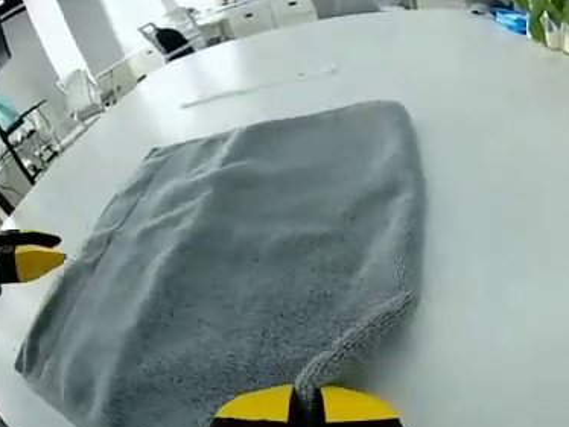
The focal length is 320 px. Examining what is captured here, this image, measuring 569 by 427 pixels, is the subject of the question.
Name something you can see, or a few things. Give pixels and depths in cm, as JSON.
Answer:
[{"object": "towel", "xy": [253, 254], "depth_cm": 23.3}, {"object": "table", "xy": [557, 269], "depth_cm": 14.8}]

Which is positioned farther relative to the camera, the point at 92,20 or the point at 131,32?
the point at 131,32

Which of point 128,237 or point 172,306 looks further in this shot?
point 128,237

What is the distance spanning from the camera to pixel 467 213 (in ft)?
0.667

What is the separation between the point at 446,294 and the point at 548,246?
0.086m

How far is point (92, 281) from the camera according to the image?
0.889 feet

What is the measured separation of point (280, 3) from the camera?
2371mm

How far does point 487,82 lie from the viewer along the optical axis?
13.55 inches

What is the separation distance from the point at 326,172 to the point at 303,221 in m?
0.059

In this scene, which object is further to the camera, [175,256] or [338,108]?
[338,108]

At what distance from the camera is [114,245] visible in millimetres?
302

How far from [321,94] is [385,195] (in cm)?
23.5

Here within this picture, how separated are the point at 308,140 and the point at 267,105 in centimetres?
15.0

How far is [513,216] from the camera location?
18.8 centimetres

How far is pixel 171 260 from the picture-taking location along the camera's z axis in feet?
0.835

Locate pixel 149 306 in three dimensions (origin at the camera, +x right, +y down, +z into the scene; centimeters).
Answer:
(-10.5, 6.9, 22.5)

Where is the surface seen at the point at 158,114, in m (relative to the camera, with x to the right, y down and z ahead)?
(-0.255, -0.205, 0.599)

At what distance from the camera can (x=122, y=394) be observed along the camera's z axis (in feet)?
0.577
